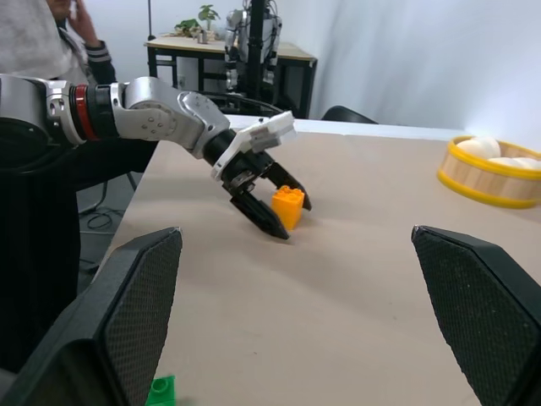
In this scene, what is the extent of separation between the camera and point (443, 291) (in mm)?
87

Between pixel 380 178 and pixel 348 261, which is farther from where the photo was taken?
pixel 380 178

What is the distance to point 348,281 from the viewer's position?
32.2cm

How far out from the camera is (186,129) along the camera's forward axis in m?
0.366

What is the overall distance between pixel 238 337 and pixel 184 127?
22.5 centimetres

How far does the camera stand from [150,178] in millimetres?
463

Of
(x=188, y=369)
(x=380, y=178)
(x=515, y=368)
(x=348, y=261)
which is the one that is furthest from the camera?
(x=380, y=178)

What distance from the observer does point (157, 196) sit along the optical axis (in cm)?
42.1

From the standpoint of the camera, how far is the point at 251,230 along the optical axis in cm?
38.0

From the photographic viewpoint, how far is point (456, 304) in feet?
0.265

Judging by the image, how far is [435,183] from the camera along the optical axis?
573mm

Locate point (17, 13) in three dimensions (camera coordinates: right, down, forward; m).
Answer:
(-0.488, -0.372, 0.651)

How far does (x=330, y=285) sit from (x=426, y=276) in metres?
0.227

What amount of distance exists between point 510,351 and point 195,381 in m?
0.204

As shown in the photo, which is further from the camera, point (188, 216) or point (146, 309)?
point (188, 216)

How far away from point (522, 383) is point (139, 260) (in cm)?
7.9

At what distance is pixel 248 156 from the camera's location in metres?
0.357

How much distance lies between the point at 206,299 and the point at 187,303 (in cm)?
1.6

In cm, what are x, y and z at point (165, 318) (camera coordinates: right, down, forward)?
(-2.6, 3.0, 8.5)

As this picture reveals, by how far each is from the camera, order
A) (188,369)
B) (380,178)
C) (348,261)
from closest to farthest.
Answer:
(188,369) < (348,261) < (380,178)

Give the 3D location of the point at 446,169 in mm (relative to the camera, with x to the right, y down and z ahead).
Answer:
(311, -58, 571)

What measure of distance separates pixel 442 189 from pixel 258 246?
1.209 ft
